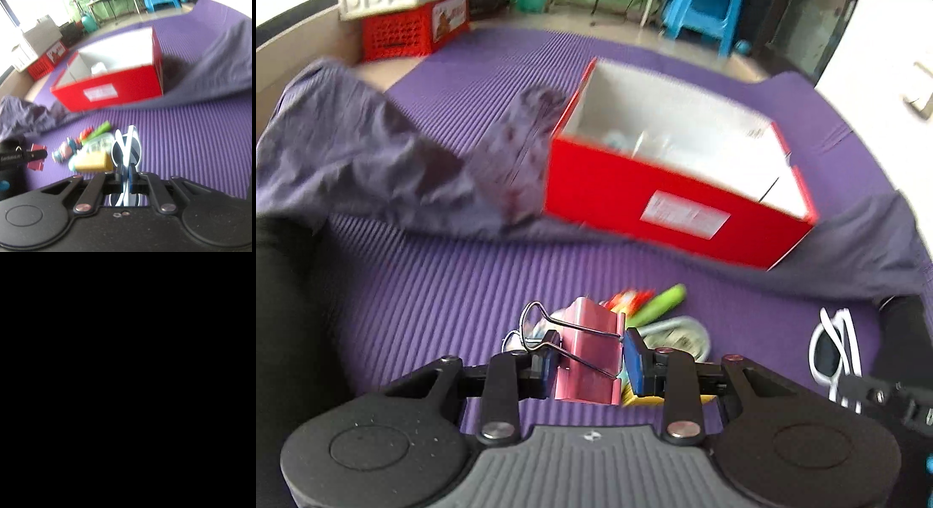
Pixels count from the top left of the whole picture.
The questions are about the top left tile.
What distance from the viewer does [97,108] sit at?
38.8 centimetres

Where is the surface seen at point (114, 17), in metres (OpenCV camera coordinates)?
(-0.147, -1.348, 1.405)

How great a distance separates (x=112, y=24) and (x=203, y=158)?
1434mm

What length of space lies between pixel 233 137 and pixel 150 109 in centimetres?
19.2

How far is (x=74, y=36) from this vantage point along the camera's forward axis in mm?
1189

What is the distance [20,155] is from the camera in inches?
6.22

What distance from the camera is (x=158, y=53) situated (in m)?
0.340

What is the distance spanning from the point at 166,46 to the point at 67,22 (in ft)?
5.622

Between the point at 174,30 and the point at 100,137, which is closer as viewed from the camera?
the point at 100,137

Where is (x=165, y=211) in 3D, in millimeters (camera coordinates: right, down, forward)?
(16, 36, 51)

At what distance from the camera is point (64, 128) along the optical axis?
407mm

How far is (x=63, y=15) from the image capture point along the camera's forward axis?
54.58 inches

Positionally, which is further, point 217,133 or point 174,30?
point 174,30

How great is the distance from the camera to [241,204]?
45 millimetres

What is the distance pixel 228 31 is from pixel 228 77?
13.1 cm

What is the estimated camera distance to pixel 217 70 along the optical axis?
0.247 m
